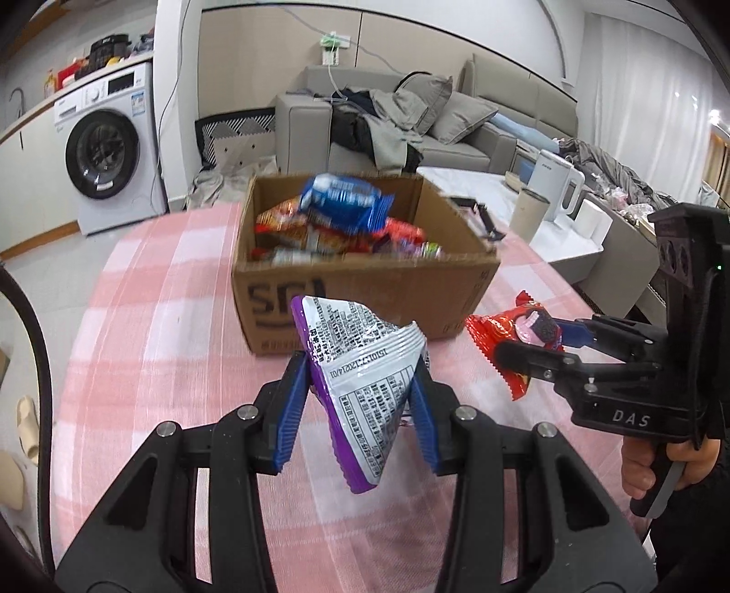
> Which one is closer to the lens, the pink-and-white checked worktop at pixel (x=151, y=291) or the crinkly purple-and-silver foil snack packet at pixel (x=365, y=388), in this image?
The crinkly purple-and-silver foil snack packet.
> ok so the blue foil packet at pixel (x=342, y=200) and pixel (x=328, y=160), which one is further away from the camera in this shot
Pixel (x=328, y=160).
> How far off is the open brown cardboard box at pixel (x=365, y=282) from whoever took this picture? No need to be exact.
Approximately 0.22 m.
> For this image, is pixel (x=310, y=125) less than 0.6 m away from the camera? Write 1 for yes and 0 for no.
0
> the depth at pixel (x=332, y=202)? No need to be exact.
Approximately 0.22 m.
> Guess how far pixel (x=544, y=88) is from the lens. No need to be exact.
Approximately 2.06 m.
